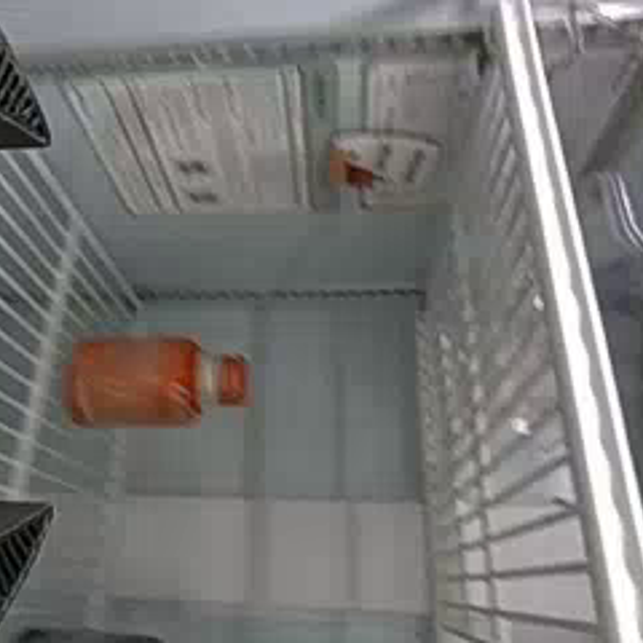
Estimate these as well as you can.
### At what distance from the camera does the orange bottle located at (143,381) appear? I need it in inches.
15.8 in

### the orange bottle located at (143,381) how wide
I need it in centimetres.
6.1 cm

